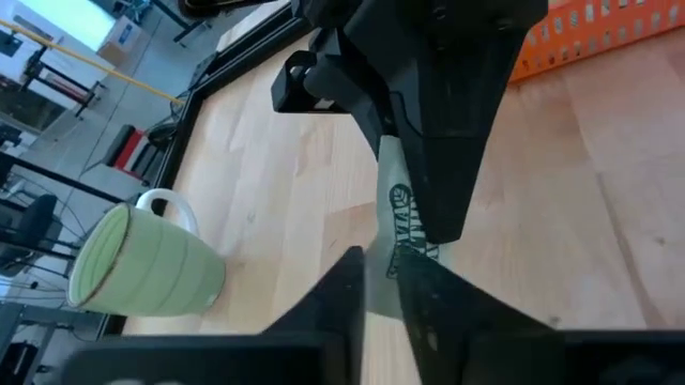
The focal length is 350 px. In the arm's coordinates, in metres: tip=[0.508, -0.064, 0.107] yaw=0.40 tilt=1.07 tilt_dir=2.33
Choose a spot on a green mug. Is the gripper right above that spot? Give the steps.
Green mug: at (148, 272)
Where the gripper would land: (384, 261)
Error right in the image ≈ -0.220 m
Error up in the image ≈ 0.058 m (measured in the arm's xy plane; from this camera angle, the point appears below the landing spot)
Image right, in the arm's axes = (cos(yaw), sin(yaw)) = (cos(0.40), sin(0.40)) = (0.921, 0.389)
Image up, in the arm's axes = (-sin(yaw), cos(yaw)) = (-0.389, 0.921)
Move = error right × image right + error up × image up = -0.220 × (0.921, 0.389) + 0.058 × (-0.389, 0.921) = (-0.225, -0.032) m
Goal = tip + move = (0.508, -0.064) + (-0.225, -0.032) = (0.283, -0.096) m
Distance to move = √((-0.225)² + (-0.032)²) = 0.227 m
Lined up (within 0.02 m)? 0.227 ≥ 0.02, so no
